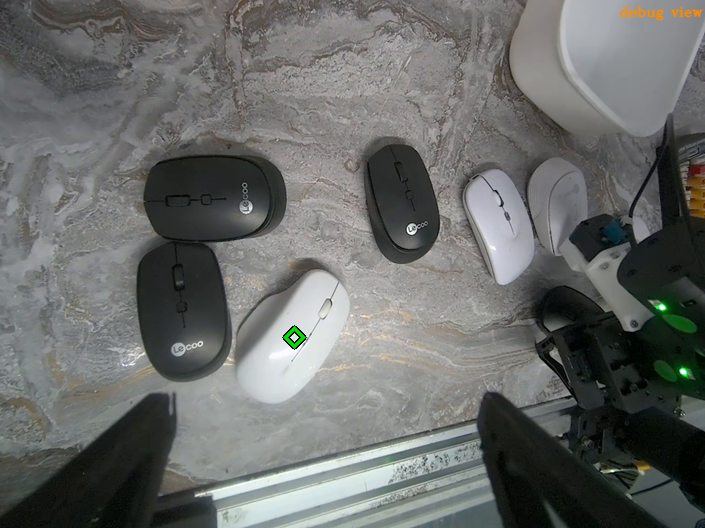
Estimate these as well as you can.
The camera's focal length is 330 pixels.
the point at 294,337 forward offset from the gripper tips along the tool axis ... 12 centimeters.
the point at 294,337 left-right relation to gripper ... Left.
